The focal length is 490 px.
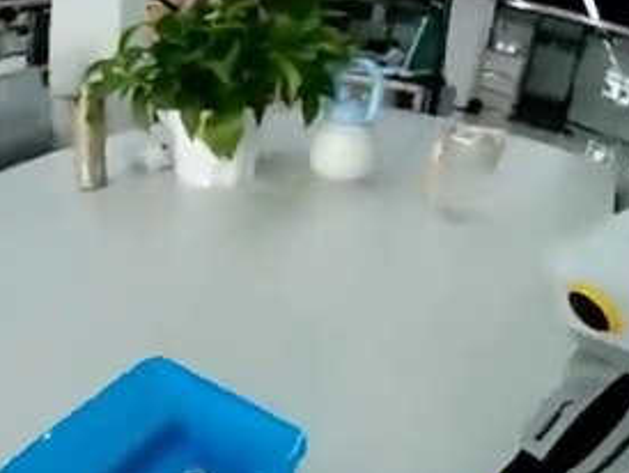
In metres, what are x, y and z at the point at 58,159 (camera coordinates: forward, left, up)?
(0.989, 0.577, 0.208)

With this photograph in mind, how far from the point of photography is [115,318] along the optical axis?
16.75 inches

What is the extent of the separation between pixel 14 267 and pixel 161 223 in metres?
0.204

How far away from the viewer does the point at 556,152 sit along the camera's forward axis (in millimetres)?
1425

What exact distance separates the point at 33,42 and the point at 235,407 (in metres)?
4.869

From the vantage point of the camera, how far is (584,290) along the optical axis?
0.166 meters

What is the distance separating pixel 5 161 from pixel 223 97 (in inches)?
79.91

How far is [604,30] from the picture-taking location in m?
4.524

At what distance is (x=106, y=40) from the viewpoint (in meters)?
2.564

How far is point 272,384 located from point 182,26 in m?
0.533

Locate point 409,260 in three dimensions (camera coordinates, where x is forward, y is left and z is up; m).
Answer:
(0.559, -0.111, -0.027)

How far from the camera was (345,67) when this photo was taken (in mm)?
739

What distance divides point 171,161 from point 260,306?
518 millimetres

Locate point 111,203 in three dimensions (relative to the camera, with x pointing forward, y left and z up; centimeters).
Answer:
(71.1, 31.5, 6.7)

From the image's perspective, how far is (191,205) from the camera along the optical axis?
27.22 inches

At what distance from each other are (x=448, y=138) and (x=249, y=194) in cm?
30.4

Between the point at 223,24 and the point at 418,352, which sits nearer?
the point at 418,352

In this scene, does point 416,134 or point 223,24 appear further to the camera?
point 416,134

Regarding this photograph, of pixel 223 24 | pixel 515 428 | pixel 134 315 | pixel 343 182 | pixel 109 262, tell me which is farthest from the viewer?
pixel 343 182

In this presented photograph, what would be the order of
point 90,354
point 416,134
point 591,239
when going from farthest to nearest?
point 416,134 > point 90,354 > point 591,239

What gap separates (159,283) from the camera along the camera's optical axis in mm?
484

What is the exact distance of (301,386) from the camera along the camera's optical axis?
347 mm

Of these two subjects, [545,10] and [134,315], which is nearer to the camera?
[134,315]
